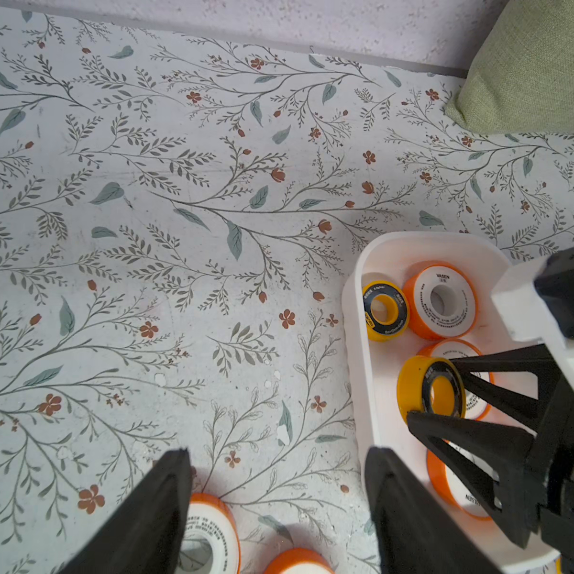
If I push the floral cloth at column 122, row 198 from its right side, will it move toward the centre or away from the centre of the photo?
Away from the centre
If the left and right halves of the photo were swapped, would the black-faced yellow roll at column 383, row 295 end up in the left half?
Yes
